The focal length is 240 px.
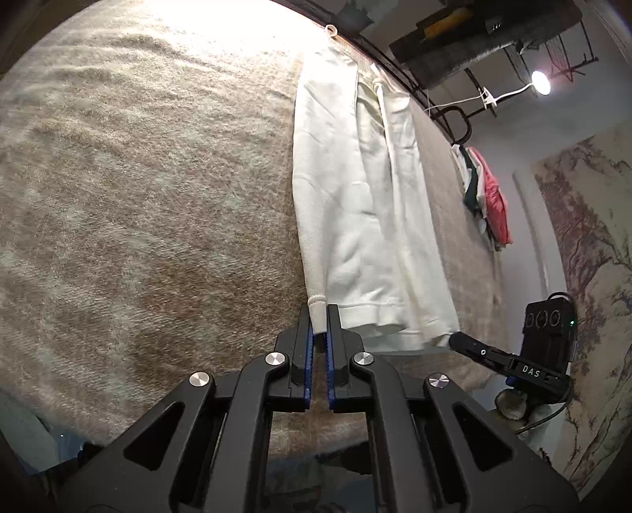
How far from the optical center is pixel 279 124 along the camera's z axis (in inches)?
7.46

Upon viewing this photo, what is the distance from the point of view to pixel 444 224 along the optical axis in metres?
0.348

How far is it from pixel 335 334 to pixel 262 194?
10.9cm

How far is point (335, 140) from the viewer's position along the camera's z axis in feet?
0.701

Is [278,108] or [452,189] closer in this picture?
[278,108]

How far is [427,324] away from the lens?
7.45 inches

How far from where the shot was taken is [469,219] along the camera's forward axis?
1.531 ft

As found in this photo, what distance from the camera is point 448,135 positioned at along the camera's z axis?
3.765 feet

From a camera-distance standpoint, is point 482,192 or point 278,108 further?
point 482,192

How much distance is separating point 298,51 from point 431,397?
380mm

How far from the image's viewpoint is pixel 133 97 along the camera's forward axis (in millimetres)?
113

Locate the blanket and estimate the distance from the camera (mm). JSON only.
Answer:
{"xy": [138, 197], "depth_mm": 111}

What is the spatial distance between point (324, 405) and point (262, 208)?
0.144 meters

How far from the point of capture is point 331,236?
16.7cm

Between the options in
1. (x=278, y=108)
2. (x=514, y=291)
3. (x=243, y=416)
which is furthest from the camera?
(x=514, y=291)

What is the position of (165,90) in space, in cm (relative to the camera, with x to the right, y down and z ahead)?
(-11.7, -12.6, 13.0)

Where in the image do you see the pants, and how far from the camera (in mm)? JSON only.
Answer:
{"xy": [355, 205], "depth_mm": 192}

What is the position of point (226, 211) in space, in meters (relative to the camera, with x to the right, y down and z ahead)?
(-0.056, -0.026, 0.144)

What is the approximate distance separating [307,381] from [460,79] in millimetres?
1836
